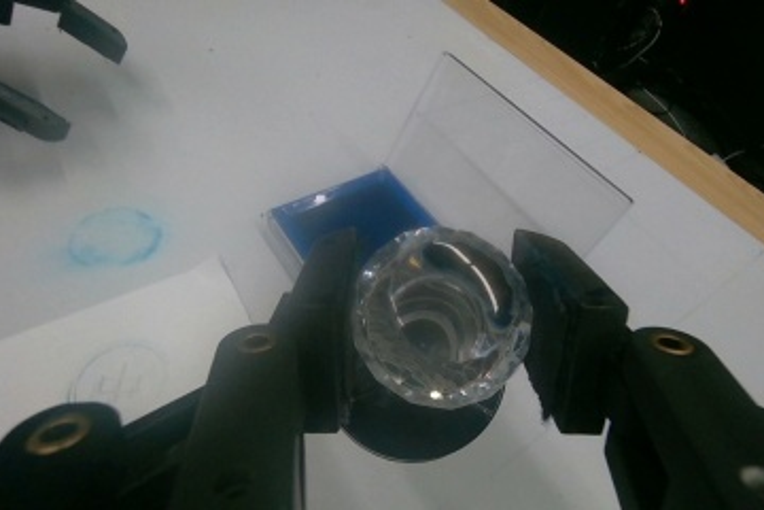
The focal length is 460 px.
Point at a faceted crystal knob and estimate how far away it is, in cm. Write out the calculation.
Pixel: (440, 313)
Opposite edges: (429, 406), (454, 232)
Apparent size = √((454 - 429)² + (406 - 232)²) = 176 px
True size ≈ 3.4 cm
Depth = focal length × true size / apparent size = 460 × 3.4 / 176 = 8.9 cm
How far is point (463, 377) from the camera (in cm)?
8.5
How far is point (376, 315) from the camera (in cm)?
8.8
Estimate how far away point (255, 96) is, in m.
0.364
